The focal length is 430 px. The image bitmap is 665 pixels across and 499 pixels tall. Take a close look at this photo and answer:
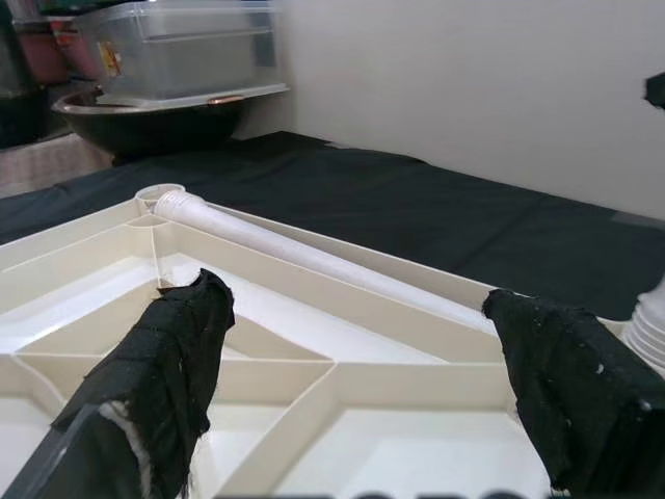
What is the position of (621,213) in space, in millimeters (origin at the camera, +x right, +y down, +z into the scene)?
(334, -46, 497)

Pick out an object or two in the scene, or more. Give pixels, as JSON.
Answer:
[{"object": "dark bowl", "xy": [145, 114]}]

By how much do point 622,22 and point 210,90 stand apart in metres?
0.611

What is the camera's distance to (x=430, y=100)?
649 millimetres

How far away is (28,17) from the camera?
2.827ft

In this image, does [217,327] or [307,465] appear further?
[307,465]

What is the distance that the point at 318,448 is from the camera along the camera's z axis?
0.665 feet

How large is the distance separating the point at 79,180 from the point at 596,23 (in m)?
0.723

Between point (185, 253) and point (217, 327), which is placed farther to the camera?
point (185, 253)

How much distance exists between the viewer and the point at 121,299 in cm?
29.4

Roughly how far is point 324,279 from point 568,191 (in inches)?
16.83

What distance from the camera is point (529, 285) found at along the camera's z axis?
0.363 m

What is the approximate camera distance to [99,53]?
0.731m

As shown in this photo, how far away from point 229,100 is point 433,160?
368mm

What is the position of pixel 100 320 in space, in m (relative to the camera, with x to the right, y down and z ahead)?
(-0.159, 0.045, 0.280)

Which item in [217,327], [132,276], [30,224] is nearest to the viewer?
[217,327]

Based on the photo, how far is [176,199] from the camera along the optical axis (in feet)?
1.386

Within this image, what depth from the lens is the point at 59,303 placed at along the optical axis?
0.332 meters
